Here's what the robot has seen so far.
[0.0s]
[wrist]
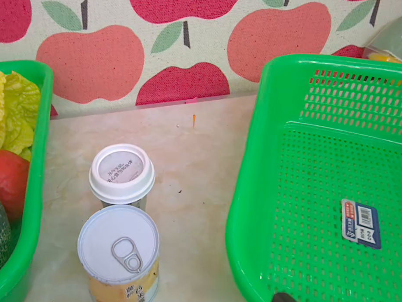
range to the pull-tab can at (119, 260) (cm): 24.7
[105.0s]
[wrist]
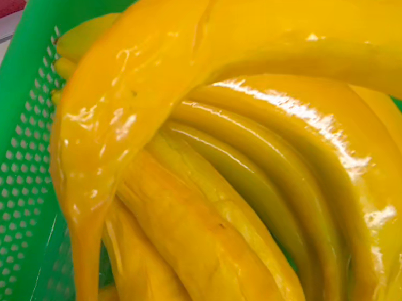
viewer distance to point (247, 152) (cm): 18.9
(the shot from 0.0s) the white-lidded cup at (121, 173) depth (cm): 29.9
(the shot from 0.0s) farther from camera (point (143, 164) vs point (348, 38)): point (348, 38)
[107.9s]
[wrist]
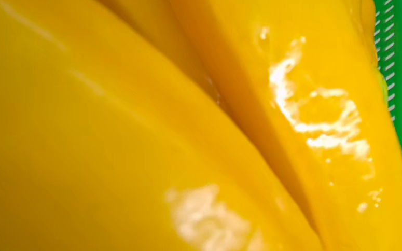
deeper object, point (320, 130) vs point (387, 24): point (387, 24)
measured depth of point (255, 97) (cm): 6.7
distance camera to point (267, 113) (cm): 6.7
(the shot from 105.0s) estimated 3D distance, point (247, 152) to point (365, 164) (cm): 4.9
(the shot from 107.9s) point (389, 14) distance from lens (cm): 22.0
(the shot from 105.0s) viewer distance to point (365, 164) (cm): 18.9
